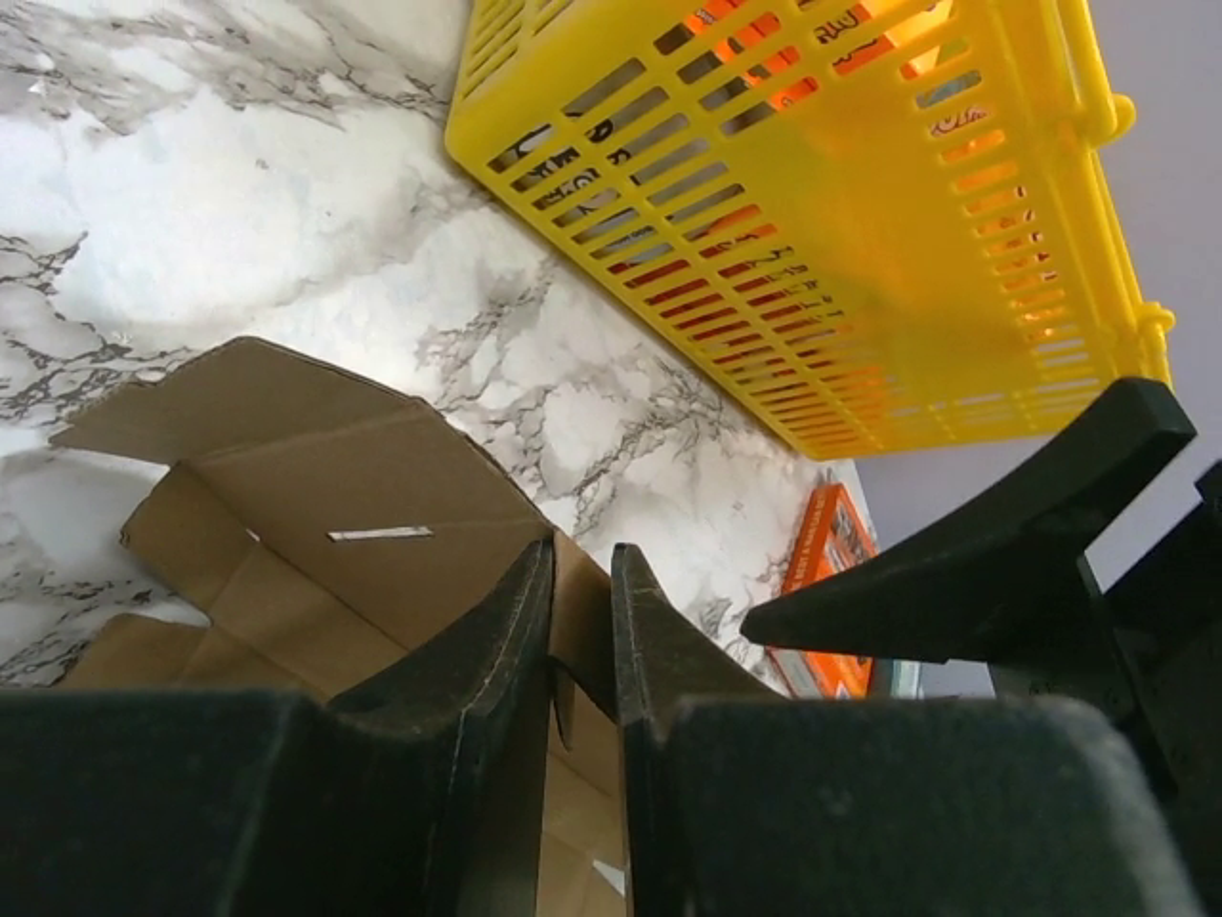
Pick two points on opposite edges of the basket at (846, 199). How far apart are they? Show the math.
Actual span: about 25.7 cm
Edge pixels: (539, 229), (1119, 229)
Span in pixels = 1119 - 539 = 580 px
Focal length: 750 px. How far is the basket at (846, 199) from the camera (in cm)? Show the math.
Distance = focal length * actual span / span in pixels = 750 * 25.7 / 580 = 33.2 cm
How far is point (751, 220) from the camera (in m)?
0.34
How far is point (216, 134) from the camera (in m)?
0.25
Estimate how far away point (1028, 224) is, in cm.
31.7
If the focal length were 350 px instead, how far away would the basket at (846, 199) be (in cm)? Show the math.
Distance = focal length * actual span / span in pixels = 350 * 25.7 / 580 = 15.5 cm
